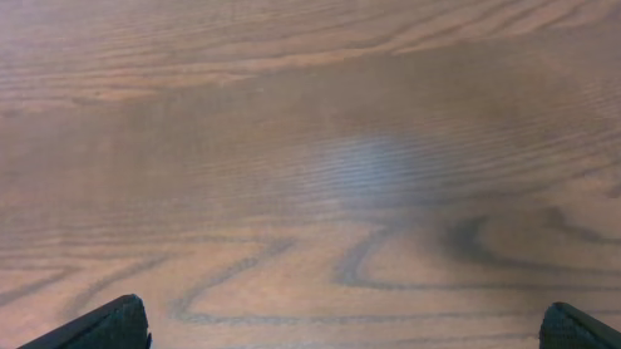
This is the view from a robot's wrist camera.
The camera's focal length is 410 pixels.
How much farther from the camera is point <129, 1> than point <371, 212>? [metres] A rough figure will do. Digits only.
0.18
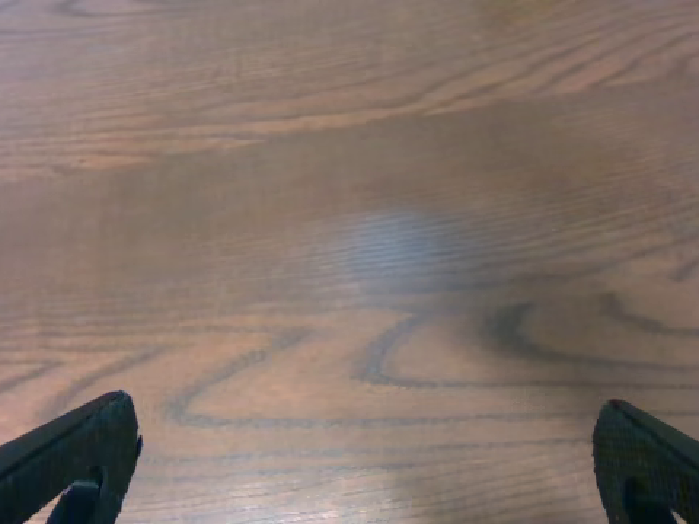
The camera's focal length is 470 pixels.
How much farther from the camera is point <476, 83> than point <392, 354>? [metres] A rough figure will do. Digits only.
0.09
